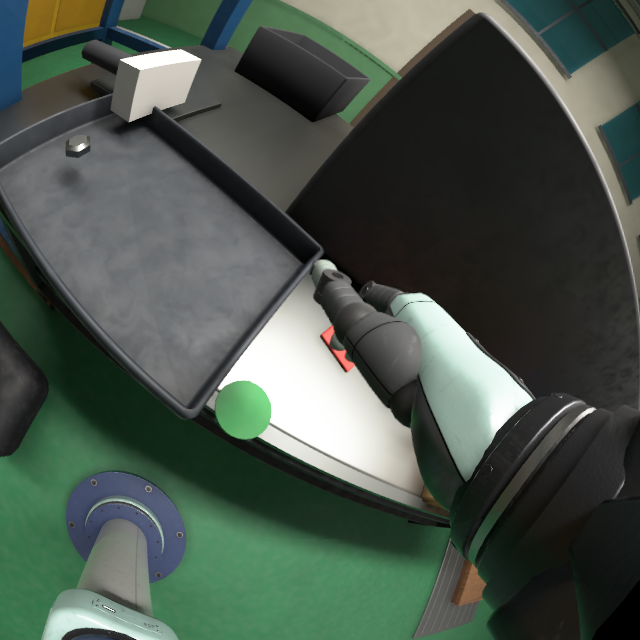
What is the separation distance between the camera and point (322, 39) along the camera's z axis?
2.09 m

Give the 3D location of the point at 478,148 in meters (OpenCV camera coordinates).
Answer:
(0.193, -0.209, 0.257)

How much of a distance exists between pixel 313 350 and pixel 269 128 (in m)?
0.54

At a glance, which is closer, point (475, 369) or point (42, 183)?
point (475, 369)

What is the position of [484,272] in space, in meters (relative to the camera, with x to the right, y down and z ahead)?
(0.257, -0.074, 0.381)

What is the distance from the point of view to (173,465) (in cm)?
88.2

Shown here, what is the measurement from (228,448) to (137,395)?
43.1cm

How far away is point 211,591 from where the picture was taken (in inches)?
27.66

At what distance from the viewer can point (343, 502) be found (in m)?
1.21

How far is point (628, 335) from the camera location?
303mm

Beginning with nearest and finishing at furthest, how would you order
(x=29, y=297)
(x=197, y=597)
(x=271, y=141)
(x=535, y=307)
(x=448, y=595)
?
(x=535, y=307) < (x=271, y=141) < (x=197, y=597) < (x=29, y=297) < (x=448, y=595)

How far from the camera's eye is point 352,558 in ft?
3.58

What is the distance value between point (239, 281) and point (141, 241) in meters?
0.14

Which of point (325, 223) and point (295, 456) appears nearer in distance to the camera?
point (295, 456)

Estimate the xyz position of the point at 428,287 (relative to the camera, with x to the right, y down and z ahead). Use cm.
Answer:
(18.4, -5.5, 44.7)

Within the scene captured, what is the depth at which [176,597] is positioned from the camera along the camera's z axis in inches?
24.14

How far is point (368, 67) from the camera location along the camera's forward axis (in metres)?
2.24

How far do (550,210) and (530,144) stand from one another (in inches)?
3.76

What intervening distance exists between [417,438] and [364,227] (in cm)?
37.9

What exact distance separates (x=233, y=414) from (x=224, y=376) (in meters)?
0.06

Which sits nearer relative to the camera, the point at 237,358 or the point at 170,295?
the point at 237,358

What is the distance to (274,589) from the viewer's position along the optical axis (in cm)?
83.5

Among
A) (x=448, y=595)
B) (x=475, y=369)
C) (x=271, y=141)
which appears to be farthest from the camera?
(x=448, y=595)
